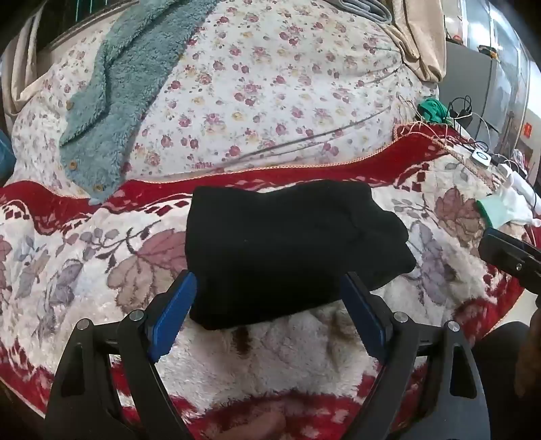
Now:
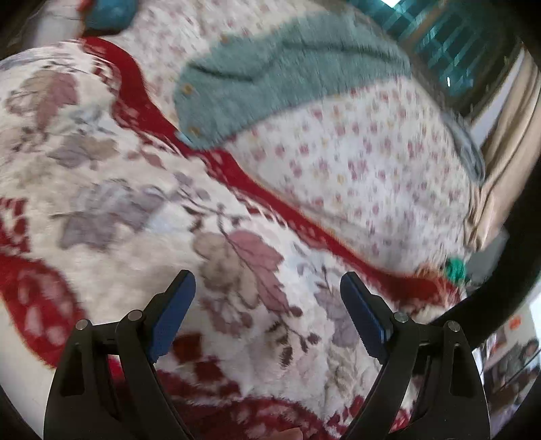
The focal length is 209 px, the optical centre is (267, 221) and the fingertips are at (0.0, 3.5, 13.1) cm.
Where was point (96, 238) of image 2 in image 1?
[46, 327]
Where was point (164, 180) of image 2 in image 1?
[74, 249]
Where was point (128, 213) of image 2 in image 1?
[56, 295]
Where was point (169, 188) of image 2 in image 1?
[78, 252]
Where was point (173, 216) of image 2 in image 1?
[91, 270]
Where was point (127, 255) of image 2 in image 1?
[68, 324]
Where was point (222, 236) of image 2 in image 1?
[133, 255]
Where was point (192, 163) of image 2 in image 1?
[96, 216]
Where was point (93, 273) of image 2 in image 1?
[54, 352]
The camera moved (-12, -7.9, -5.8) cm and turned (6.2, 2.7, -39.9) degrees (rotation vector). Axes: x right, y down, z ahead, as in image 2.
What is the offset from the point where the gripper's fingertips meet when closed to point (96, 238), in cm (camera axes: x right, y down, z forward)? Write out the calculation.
Match in image 1: (46, 327)
Lens distortion: too large to triangulate
Depth ≈ 16.3 cm
Right of the camera ≈ -17.9 cm
Down from the camera ≈ 1.7 cm
Offset = (right, down, depth) - fingertips = (-17.9, 1.7, 16.3) - (0.0, 3.5, 13.1) = (-17.9, -1.8, 3.2) cm
If I closed now, would that point be between the fingertips? no
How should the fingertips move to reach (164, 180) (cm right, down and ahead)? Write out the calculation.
Match in image 1: (74, 249)
Lens distortion: too large to triangulate
Depth ≈ 25.7 cm
Right of the camera ≈ -14.1 cm
Down from the camera ≈ -5.6 cm
Offset = (right, down, depth) - fingertips = (-14.1, -5.6, 25.7) - (0.0, 3.5, 13.1) = (-14.1, -9.1, 12.6) cm
If I closed now, would that point be between the fingertips? no
